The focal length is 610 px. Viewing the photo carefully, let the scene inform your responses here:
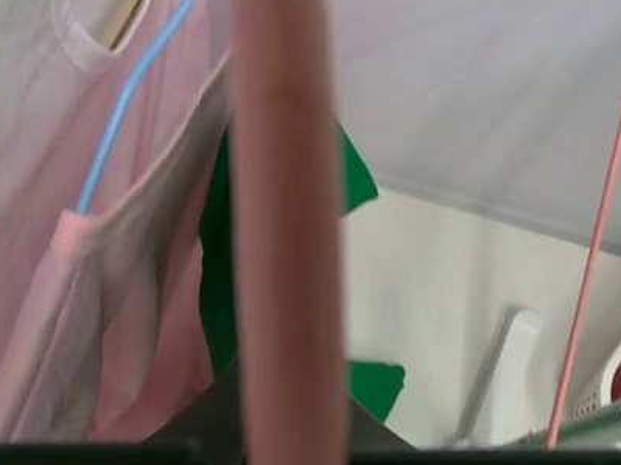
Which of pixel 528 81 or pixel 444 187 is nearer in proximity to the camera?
pixel 528 81

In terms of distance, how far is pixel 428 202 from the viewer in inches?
29.03

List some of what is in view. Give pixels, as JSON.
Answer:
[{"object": "pink hanger", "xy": [282, 196]}]

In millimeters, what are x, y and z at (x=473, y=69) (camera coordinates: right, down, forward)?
(151, -151, 576)

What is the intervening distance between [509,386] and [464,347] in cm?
6.0

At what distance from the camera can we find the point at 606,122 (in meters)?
0.606

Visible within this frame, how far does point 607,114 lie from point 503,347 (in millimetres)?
252

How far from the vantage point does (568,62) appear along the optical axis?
55.4 cm

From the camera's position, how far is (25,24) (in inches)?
9.00

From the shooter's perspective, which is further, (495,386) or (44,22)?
(495,386)

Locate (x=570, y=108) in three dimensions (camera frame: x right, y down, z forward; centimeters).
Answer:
(24.9, -11.9, 59.8)

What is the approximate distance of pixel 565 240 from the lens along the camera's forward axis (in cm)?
75.3

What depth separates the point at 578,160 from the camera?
2.162 feet

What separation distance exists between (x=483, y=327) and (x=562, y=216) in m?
0.183

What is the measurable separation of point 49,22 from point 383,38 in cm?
37.3

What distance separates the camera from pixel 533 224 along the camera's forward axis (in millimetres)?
751

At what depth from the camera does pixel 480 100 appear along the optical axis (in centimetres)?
60.7

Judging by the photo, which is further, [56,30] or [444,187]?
[444,187]
